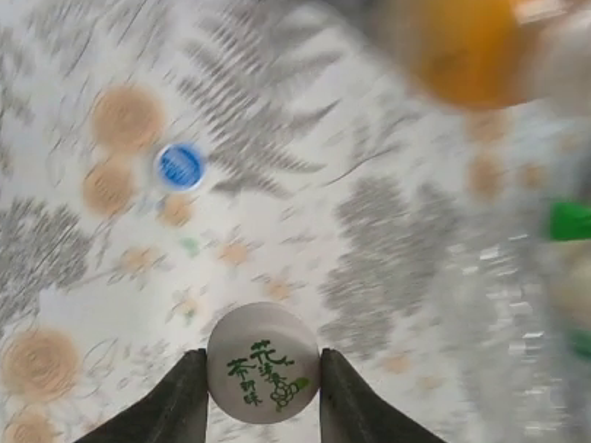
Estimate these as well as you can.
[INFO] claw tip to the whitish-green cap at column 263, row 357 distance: 0.007 m
